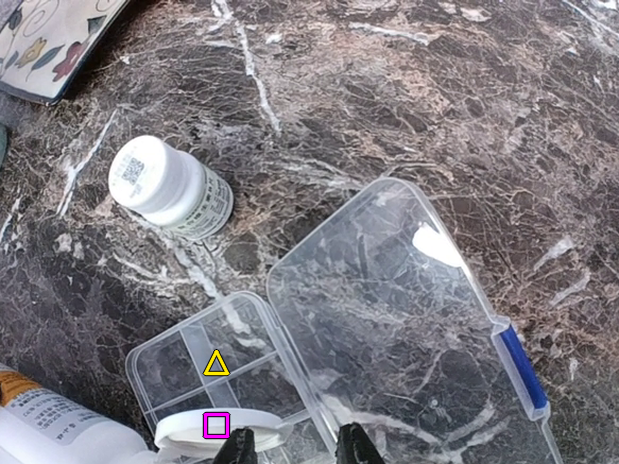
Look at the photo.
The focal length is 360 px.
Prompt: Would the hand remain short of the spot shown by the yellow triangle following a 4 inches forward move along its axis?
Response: No.

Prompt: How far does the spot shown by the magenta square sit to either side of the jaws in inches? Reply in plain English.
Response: Measured left/right from the fingertips, the spot shown by the magenta square sits 0.9 inches to the left.

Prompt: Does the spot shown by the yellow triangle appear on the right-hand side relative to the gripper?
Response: No.

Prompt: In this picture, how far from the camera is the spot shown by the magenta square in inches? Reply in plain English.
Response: The camera's distance to the spot shown by the magenta square comes out to 3.5 inches.

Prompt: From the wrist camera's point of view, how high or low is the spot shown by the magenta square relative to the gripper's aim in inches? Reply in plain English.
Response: The gripper's vertical error to the spot shown by the magenta square, expressed in its own frame, is 0.3 inches up.

